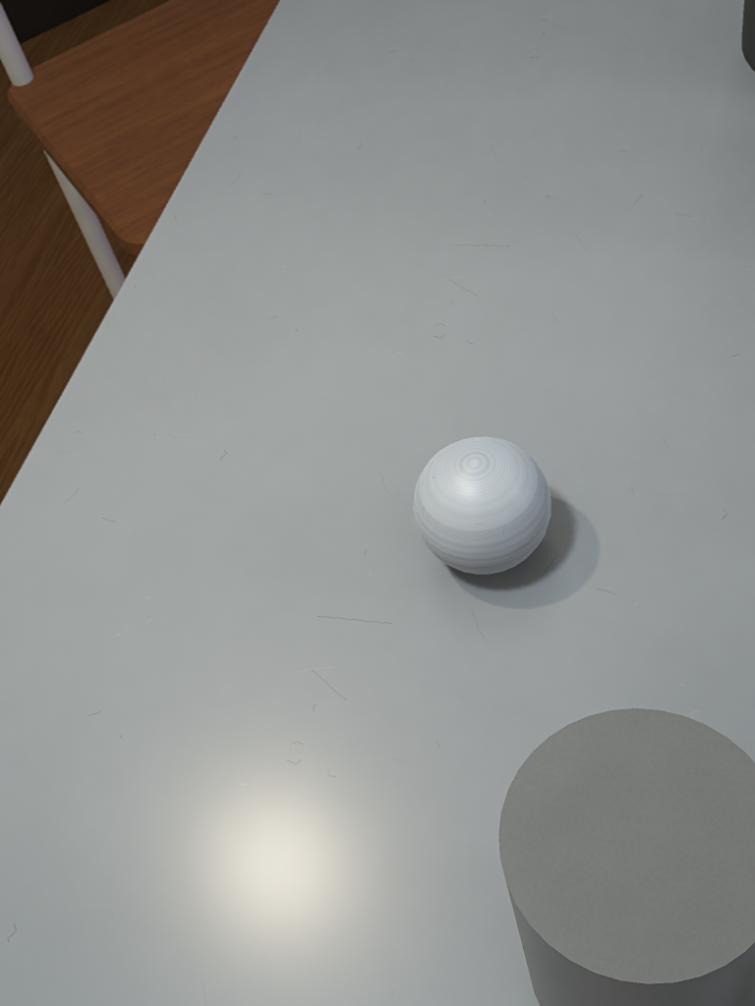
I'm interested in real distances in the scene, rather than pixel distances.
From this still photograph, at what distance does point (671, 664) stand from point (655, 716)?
100mm

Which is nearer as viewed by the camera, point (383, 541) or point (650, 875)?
point (650, 875)

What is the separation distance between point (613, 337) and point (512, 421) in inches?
2.05

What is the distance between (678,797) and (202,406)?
260mm

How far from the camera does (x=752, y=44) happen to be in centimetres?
51.3

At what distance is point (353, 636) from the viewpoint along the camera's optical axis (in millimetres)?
386

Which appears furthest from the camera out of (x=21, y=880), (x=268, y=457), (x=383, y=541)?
(x=268, y=457)

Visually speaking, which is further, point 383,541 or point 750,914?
point 383,541

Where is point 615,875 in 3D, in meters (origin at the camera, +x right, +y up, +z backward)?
(0.048, -0.075, -0.246)

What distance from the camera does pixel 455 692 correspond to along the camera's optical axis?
0.37m

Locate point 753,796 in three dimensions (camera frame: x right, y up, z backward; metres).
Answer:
(0.077, -0.060, -0.251)

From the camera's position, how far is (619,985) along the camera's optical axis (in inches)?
9.32

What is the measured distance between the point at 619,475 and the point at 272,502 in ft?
0.39

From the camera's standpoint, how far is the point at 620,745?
0.861ft

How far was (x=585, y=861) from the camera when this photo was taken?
249 mm

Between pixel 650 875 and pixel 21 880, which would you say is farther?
pixel 21 880

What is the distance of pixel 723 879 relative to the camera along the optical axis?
0.24 m

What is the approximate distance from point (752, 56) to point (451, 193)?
0.14 m

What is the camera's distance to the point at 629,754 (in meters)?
0.26

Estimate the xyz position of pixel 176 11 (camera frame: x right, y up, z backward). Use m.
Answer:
(-0.257, 0.628, -1.562)

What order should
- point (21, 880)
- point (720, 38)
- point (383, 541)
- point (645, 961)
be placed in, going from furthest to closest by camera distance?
point (720, 38) → point (383, 541) → point (21, 880) → point (645, 961)

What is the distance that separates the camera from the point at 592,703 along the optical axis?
358 mm

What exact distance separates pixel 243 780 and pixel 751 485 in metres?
0.18
